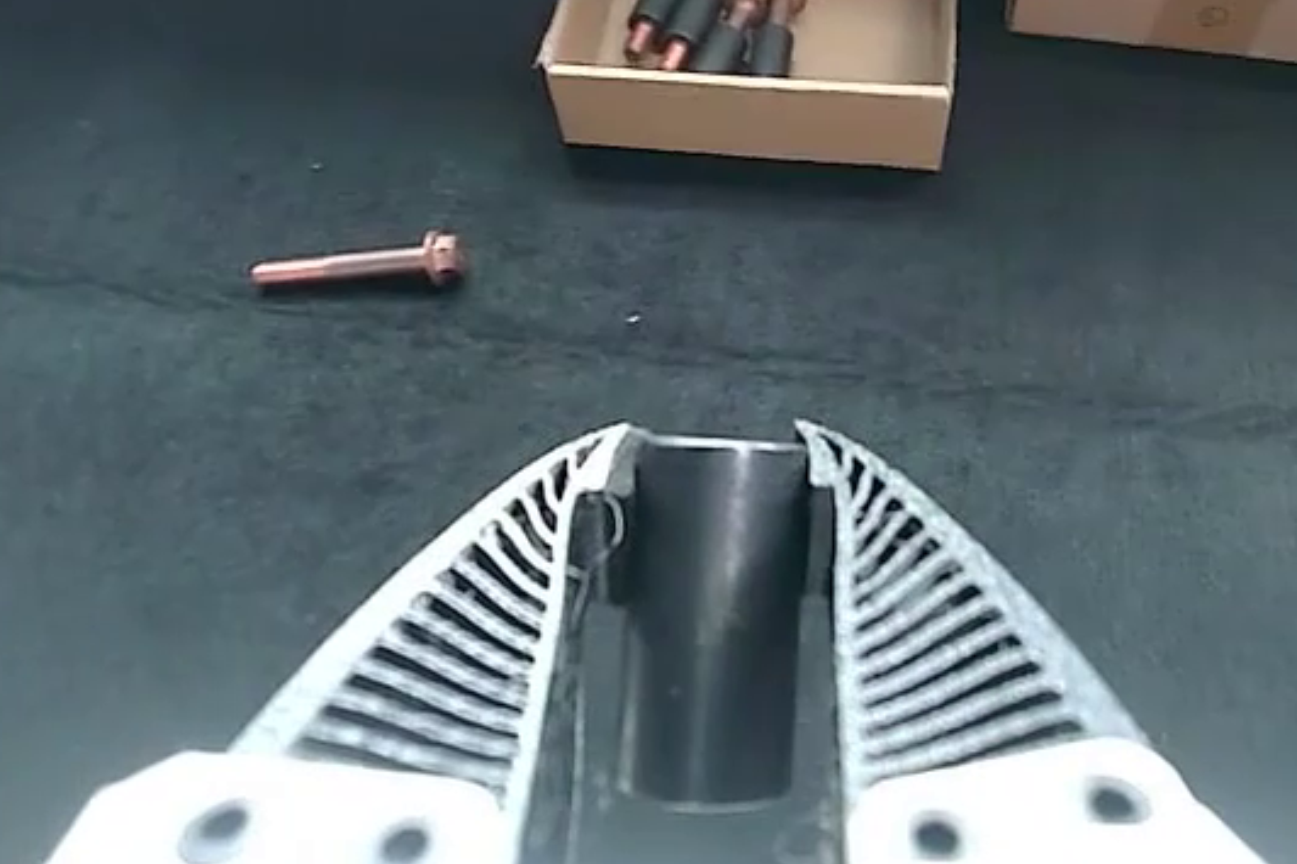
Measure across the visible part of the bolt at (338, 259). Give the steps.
Physical span ≈ 7.8 cm
Endpoints: (261, 261), (463, 258)
Apparent span = sqrt((463 - 261)^2 + (261 - 258)^2) = 202 px
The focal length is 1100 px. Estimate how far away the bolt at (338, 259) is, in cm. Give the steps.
Depth = focal length * physical span / apparent span = 1100 * 7.8 / 202 = 42.5 cm
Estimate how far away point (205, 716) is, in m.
0.327
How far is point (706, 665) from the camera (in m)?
0.122
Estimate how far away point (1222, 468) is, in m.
0.368
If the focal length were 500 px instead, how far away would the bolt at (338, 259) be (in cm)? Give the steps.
Depth = focal length * physical span / apparent span = 500 * 7.8 / 202 = 19.3 cm
